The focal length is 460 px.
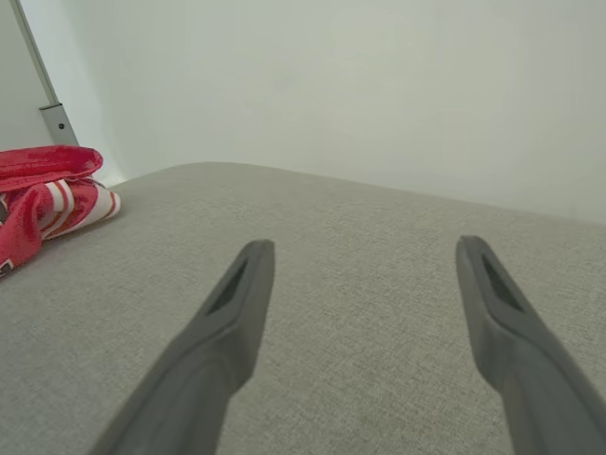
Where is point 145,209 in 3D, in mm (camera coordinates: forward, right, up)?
(439, -139, 16)

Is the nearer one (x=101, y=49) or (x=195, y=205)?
(x=195, y=205)

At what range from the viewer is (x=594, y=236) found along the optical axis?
26.6 cm

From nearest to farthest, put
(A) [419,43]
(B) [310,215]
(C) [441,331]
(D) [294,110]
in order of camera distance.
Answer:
(C) [441,331] → (B) [310,215] → (A) [419,43] → (D) [294,110]

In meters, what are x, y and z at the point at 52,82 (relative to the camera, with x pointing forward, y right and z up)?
(1.047, -0.514, 0.301)

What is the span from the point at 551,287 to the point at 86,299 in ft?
0.899

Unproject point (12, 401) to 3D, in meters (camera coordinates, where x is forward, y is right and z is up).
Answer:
(0.233, -0.135, -0.082)

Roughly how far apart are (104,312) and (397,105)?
0.403 m

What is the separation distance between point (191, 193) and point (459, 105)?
11.75 inches

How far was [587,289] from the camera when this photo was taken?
0.215 meters

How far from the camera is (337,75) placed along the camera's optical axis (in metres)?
0.596

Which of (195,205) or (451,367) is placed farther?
(195,205)

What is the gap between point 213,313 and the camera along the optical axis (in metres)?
0.093

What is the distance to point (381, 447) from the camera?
0.160m

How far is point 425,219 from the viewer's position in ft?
1.067

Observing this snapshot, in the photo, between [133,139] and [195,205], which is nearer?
[195,205]

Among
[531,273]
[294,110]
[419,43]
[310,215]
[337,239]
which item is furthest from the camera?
[294,110]

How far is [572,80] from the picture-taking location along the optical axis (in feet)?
1.312

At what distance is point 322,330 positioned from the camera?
0.735 feet

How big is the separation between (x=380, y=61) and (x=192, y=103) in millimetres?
411

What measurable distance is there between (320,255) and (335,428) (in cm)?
13.4

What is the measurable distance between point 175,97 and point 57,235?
0.523 m

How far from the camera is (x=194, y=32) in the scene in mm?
761
